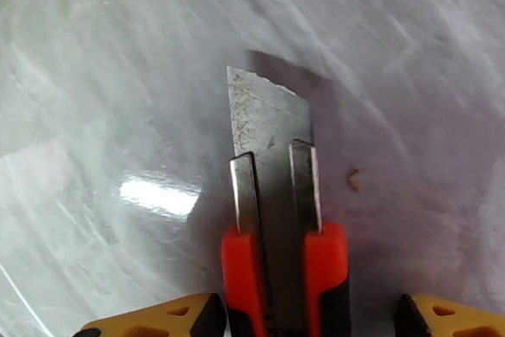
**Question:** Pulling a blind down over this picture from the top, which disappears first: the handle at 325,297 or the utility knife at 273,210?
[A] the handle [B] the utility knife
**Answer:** B

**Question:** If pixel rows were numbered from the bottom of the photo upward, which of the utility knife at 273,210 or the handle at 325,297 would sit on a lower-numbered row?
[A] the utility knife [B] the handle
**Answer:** B

